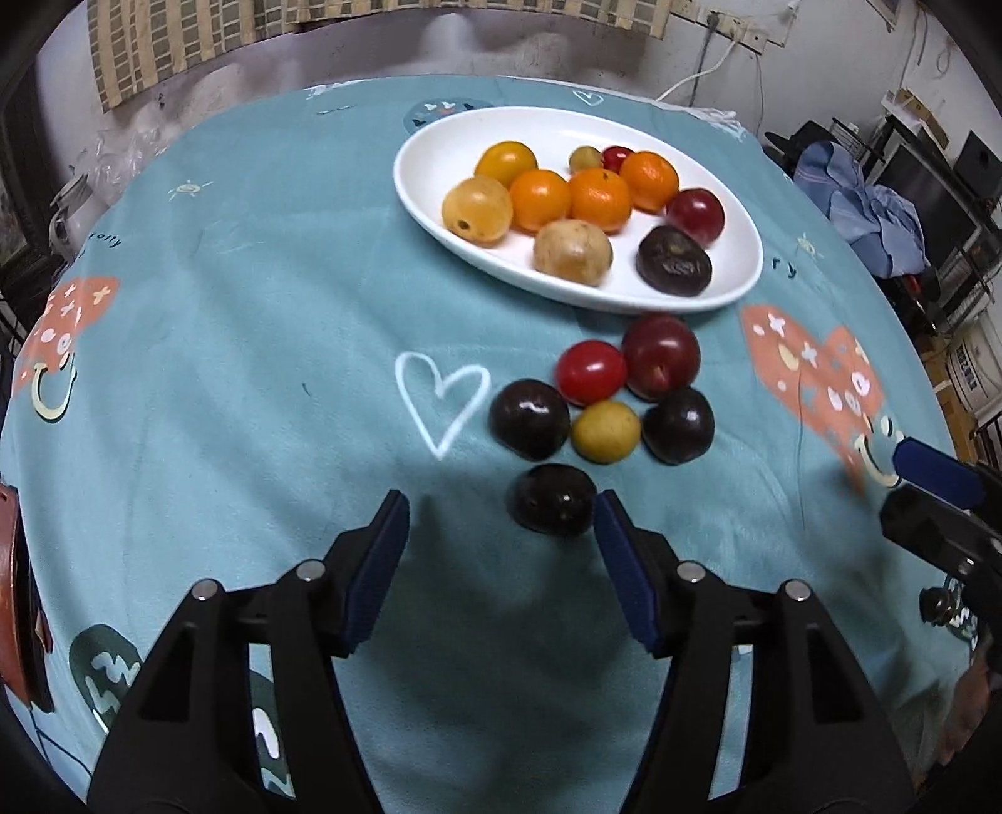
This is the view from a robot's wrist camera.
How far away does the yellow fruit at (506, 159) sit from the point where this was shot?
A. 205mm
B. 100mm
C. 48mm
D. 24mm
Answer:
A. 205mm
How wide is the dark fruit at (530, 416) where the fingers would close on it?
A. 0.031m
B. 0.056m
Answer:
A. 0.031m
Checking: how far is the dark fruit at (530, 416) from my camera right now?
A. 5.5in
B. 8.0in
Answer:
A. 5.5in
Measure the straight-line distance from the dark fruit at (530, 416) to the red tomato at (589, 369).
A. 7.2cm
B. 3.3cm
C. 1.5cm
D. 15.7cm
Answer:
B. 3.3cm
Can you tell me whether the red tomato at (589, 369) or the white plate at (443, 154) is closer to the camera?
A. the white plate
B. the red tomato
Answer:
B. the red tomato
